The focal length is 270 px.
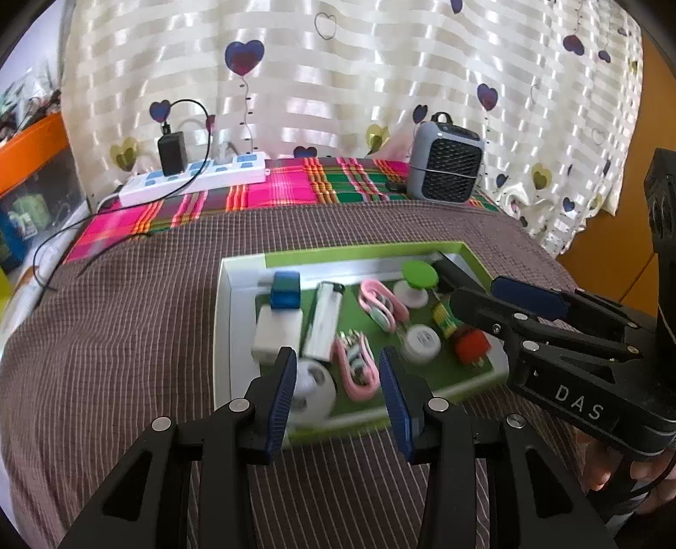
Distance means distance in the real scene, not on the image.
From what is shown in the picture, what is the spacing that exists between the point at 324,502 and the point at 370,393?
78 mm

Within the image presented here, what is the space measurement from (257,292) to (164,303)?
0.293ft

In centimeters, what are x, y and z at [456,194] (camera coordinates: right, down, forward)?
(18.1, -12.3, 36.6)

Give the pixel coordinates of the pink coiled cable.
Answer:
(358,371)

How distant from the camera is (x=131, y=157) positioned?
362mm

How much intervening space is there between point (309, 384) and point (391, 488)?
0.088m

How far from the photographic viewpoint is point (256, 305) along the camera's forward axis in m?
0.216

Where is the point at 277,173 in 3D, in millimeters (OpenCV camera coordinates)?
(-101, -170, 415)

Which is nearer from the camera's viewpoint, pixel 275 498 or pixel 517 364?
pixel 517 364

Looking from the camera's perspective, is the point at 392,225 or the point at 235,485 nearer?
the point at 235,485

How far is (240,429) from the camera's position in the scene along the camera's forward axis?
65 mm

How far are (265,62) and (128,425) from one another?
19.00 inches

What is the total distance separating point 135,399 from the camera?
138 millimetres

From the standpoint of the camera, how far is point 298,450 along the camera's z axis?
0.454ft

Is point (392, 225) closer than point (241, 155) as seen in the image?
Yes

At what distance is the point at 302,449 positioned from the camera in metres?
0.139

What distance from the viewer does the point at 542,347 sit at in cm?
7.1

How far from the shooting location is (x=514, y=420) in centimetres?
6.0
